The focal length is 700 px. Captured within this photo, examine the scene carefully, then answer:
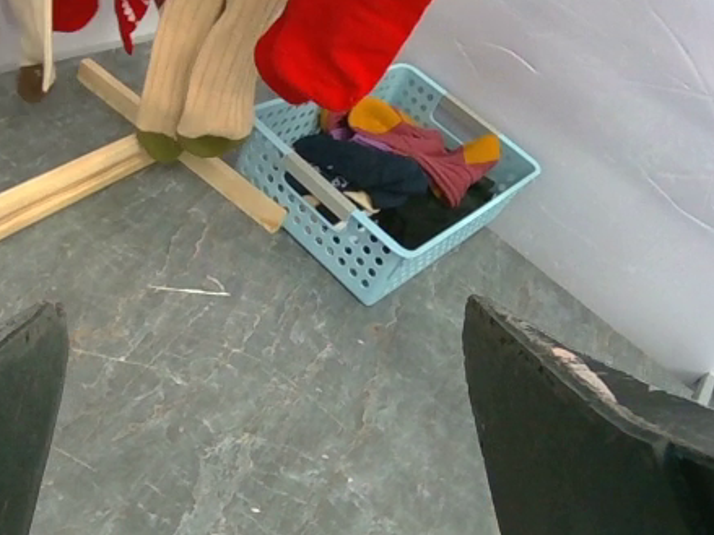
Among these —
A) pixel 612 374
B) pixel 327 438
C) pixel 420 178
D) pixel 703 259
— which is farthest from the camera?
pixel 703 259

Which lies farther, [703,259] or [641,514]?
[703,259]

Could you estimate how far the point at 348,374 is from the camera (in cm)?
59.1

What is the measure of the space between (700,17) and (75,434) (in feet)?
2.13

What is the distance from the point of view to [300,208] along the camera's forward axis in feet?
2.13

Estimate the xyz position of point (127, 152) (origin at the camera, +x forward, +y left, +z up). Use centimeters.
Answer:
(59.9, 20.4, 10.2)

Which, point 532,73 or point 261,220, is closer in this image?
point 261,220

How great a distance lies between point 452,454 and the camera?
1.916 ft

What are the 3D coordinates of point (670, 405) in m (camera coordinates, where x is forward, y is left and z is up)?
(0.097, -0.040, -0.018)

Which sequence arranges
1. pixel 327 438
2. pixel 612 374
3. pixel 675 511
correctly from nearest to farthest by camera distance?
pixel 675 511 → pixel 612 374 → pixel 327 438

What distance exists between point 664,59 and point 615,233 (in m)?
0.19

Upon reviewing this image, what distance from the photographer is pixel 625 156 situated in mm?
765

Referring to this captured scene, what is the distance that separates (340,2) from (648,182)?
45.5cm

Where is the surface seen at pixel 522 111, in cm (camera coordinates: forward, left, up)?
(80.2, -18.2, 17.5)

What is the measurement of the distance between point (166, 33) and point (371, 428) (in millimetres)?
356

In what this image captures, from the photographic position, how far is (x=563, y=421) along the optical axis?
0.10 m

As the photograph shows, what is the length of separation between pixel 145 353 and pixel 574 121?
518 mm

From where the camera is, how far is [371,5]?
0.43 meters

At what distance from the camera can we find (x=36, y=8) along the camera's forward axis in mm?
547

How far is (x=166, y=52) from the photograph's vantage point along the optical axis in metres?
0.55

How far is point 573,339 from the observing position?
755 millimetres
